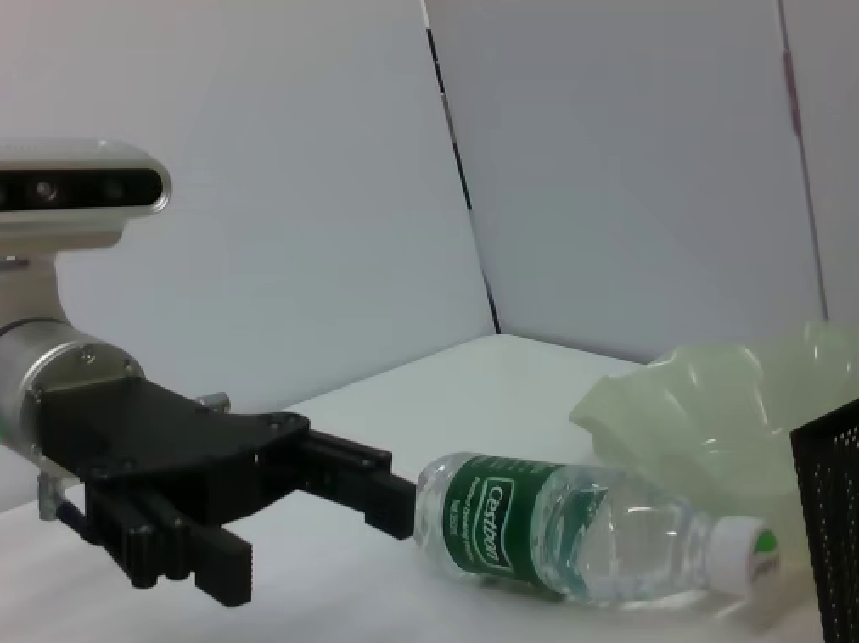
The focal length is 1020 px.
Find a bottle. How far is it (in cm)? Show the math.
Location: (589, 533)
Edges: (590, 602), (604, 468)
Apparent size = sqrt((604 - 590)^2 + (602 - 468)^2) = 135 px
Real size: about 6.0 cm
Depth = focal length * real size / apparent size = 1020 * 6.0 / 135 = 45.3 cm
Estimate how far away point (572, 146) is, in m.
0.789
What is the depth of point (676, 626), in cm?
44.6
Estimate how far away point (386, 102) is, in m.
0.911
